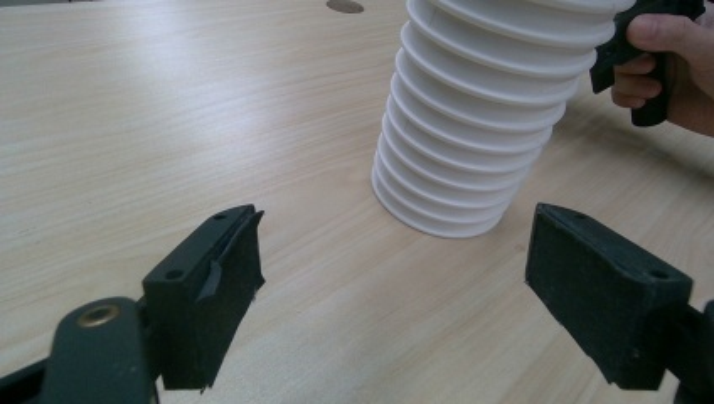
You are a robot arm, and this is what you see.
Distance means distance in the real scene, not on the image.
**Please estimate how far the point at <234, 78> lies from the point at <396, 325>.**
0.239 m.

**What's the range from the camera to the point at <662, 297>?**
0.064 m.

**If you measured straight from the point at <68, 26> to the point at <662, 297> with a ruler, what would you get?**
0.438 m.

**Out of the point at <499, 125> and the point at <234, 78>, which one is the farther away?**
The point at <234, 78>.

**does the camera sit more than 0.3 m from the point at <396, 325>**
Nope.

**how far behind the point at <645, 349>, depth-wise, is the point at <68, 26>?**
0.254 m.

**Camera-to-point at <155, 305> range?**
0.064 m.

**Measure the straight-line distance from the point at <645, 349> to the point at <155, 305>.**
0.089 m.

